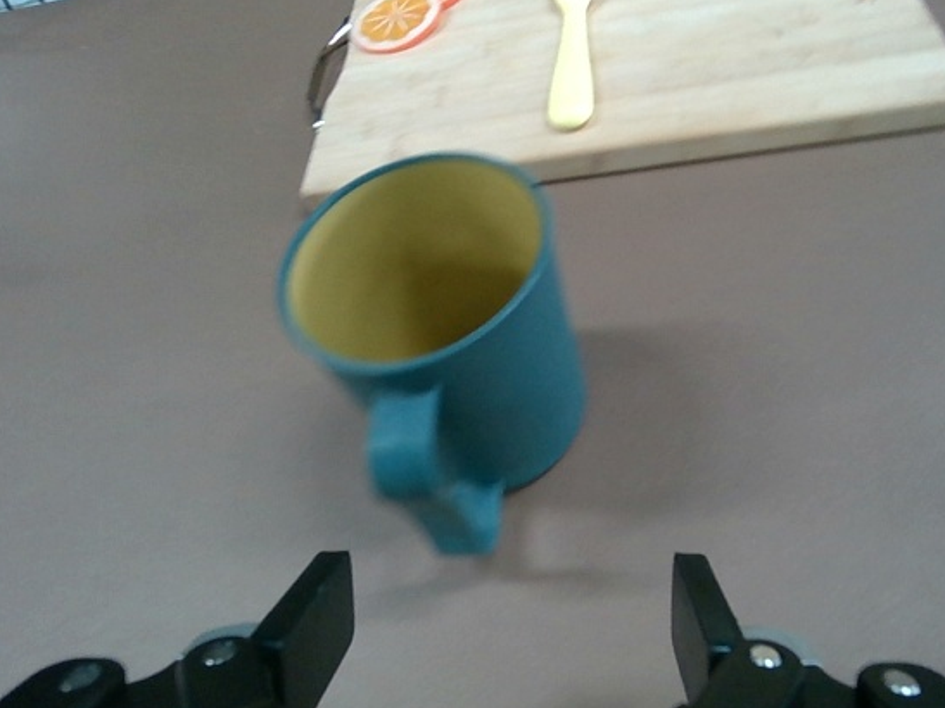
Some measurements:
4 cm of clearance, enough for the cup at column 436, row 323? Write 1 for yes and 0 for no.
0

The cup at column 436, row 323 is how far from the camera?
Somewhere near 27.4 cm.

